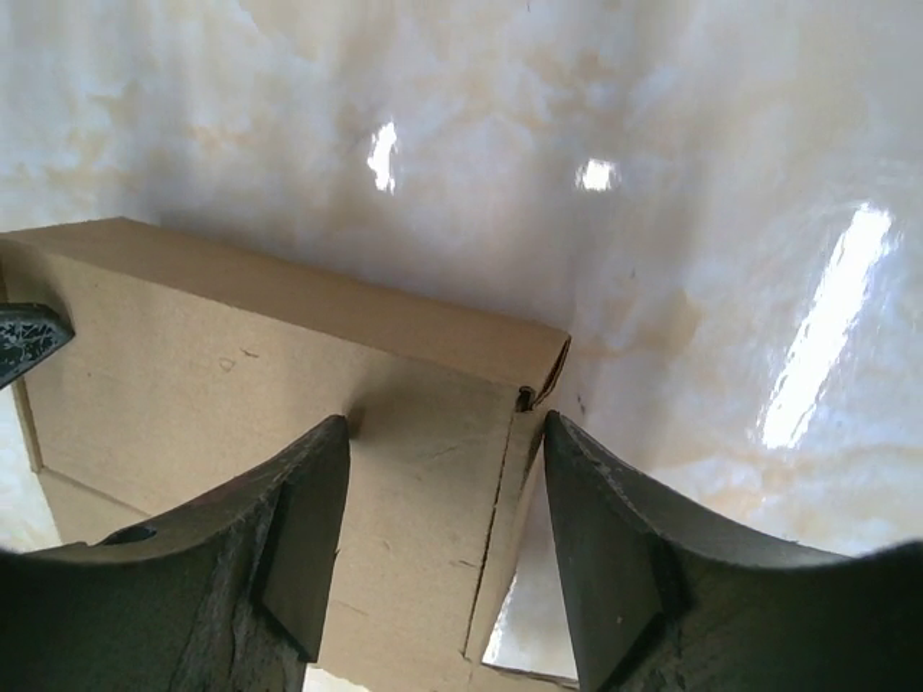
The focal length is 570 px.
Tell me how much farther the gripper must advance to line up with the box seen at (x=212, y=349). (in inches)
0.9 inches
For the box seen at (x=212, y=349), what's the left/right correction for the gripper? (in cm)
left by 6.6 centimetres
